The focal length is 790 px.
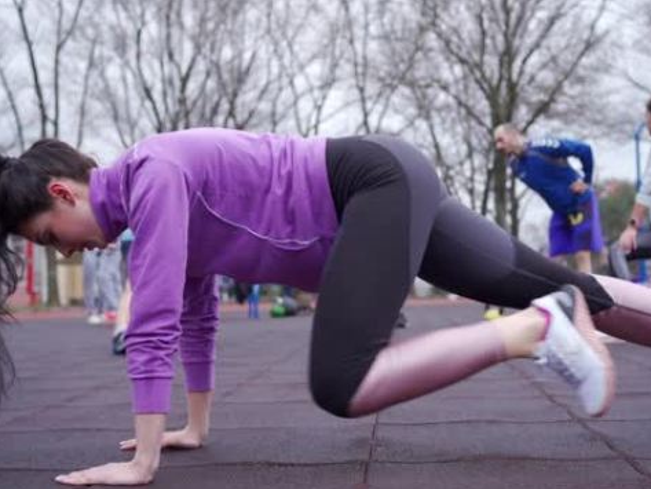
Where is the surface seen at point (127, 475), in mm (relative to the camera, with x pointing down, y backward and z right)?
(594, -2050, -509)

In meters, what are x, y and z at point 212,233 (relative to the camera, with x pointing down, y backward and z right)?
(-0.03, -2.08, -0.29)

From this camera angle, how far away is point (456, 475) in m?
2.07

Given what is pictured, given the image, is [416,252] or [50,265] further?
[50,265]

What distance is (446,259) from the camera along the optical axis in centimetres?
213

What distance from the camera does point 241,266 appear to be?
2.13m

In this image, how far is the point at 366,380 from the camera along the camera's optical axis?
1.81 metres

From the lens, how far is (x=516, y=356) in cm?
186

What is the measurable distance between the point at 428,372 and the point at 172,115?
20.3 m

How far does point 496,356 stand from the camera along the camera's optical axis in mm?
1844

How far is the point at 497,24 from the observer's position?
20.6 meters

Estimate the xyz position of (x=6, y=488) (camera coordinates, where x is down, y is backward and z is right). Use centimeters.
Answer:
(65, -214, -85)

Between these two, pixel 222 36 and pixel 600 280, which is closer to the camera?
pixel 600 280

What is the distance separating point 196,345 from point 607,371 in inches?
51.3

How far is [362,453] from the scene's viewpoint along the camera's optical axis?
2.40m

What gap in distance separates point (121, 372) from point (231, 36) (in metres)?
17.3

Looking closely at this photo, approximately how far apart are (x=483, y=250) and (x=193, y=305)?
97 cm

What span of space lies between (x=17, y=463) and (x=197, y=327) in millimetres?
673

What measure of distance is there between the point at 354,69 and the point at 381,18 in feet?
5.75

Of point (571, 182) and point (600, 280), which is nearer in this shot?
point (600, 280)

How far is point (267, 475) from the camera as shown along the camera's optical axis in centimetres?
216

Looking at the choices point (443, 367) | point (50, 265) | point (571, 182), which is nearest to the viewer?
point (443, 367)

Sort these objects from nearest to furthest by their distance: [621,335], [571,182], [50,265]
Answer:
[621,335]
[571,182]
[50,265]
